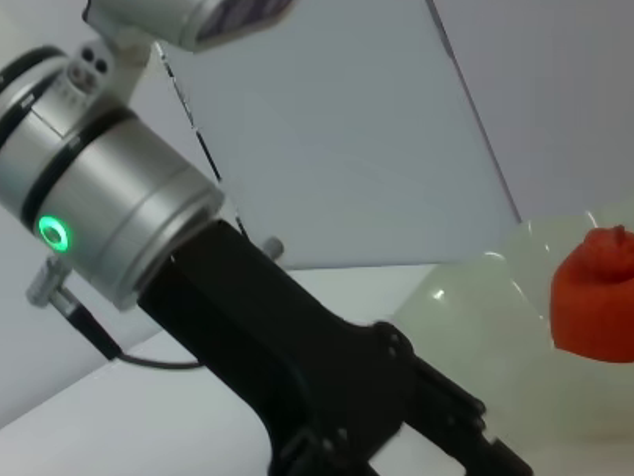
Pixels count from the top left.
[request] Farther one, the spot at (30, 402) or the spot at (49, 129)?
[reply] spot at (30, 402)
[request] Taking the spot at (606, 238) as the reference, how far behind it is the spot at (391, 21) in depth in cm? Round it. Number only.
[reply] 21
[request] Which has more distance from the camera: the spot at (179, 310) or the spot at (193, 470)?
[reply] spot at (193, 470)
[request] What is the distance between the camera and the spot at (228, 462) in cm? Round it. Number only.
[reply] 61
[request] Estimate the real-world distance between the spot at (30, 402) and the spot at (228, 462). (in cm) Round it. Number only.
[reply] 40
